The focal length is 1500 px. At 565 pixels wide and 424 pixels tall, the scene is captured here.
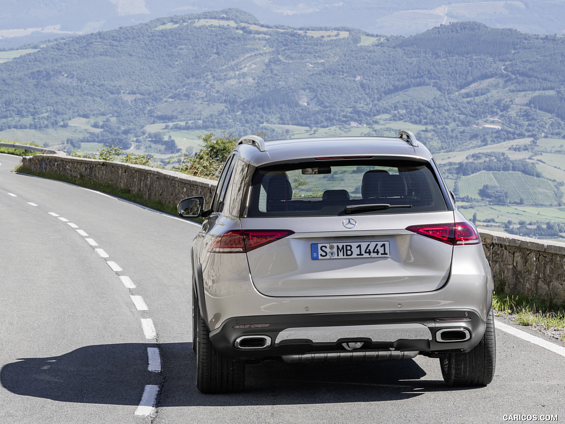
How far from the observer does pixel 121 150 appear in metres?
67.6

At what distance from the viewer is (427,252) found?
8.97m

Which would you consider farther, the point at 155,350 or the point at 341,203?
the point at 155,350

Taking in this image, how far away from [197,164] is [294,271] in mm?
41538

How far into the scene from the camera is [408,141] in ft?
33.9

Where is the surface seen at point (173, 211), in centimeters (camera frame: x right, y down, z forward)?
(-270, -2, 3728)

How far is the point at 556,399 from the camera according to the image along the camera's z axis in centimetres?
944

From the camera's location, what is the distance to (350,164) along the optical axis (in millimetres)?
9358

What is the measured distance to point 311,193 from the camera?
1032 cm

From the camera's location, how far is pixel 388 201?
9.23 m

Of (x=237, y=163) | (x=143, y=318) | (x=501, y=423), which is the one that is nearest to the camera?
(x=501, y=423)

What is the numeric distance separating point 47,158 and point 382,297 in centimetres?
5818

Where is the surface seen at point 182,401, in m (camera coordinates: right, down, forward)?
(-0.65, 1.22, 9.69)

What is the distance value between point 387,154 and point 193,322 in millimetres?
2946

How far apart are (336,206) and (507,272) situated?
26.1ft

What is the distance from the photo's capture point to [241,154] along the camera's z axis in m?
10.5

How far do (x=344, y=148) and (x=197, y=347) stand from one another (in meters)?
1.67

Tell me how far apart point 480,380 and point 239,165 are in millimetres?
2179

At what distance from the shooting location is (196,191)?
3562 centimetres

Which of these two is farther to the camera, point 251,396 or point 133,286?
point 133,286

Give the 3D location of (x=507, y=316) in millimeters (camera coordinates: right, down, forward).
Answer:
(2250, 1041, 15036)

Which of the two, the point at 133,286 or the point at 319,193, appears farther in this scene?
the point at 133,286

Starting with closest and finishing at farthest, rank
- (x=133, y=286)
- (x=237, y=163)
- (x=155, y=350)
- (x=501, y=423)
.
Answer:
(x=501, y=423), (x=237, y=163), (x=155, y=350), (x=133, y=286)
